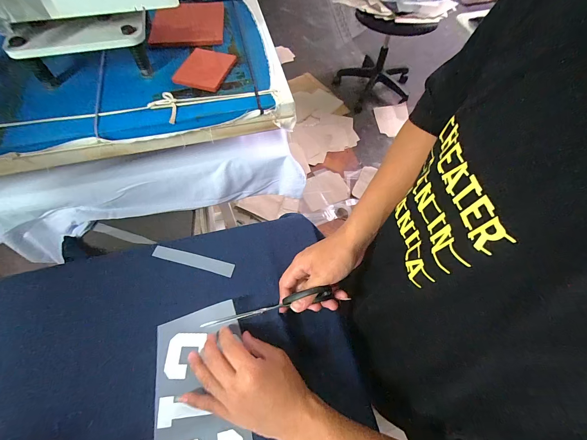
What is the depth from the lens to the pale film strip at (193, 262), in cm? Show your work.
Edges: (154, 249), (233, 271)
Actual span parallel to the image plane ≈ 12.9 cm
Span in the image = √((233 - 154)² + (271 - 249)²) = 82 px
Focal length ≈ 280 px
Depth = focal length · actual span / span in the image = 280 · 12.9 / 82 = 44.0 cm
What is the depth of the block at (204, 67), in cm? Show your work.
Edges: (172, 81), (236, 57)
Actual span parallel to the image plane ≈ 11.6 cm
Span in the image = √((236 - 172)² + (81 - 57)²) = 68 px
Depth = focal length · actual span / span in the image = 280 · 11.6 / 68 = 47.8 cm
